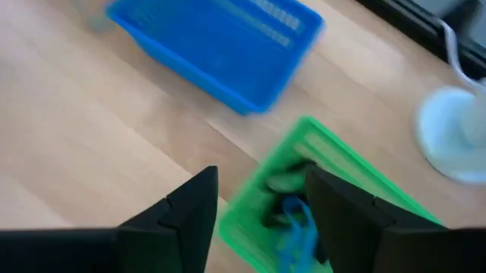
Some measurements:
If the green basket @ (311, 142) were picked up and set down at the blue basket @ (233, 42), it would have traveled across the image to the left.
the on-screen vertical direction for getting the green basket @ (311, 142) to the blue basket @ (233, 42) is up
